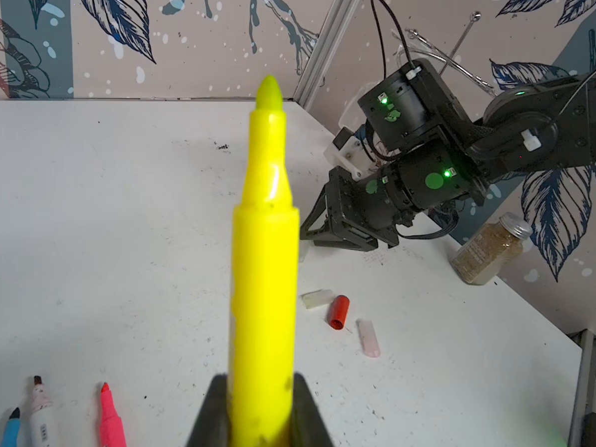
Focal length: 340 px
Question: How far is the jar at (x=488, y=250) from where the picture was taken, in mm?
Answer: 566 mm.

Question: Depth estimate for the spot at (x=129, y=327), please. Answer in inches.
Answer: 11.4 in.

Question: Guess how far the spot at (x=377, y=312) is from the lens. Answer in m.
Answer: 0.452 m.

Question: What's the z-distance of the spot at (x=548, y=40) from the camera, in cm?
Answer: 58.1 cm.

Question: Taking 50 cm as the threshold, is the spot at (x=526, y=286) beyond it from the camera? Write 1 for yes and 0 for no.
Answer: 1

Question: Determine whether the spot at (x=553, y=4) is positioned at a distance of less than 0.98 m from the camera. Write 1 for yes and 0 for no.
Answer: 1

